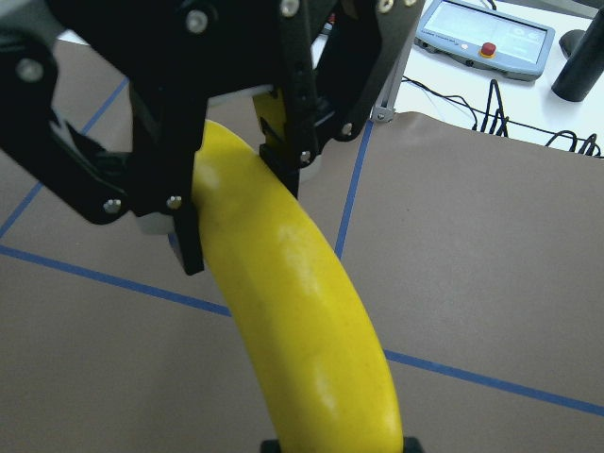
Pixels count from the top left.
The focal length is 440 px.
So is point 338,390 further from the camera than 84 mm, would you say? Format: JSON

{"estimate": true}

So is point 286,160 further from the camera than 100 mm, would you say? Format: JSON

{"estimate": true}

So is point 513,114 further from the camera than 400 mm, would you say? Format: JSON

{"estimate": true}

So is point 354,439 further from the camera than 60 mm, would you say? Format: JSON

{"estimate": true}

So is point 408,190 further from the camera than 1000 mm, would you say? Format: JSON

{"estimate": false}

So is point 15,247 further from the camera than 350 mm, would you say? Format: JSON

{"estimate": true}

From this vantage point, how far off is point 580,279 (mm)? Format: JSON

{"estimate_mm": 539}

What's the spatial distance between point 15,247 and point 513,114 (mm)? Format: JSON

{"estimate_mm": 890}

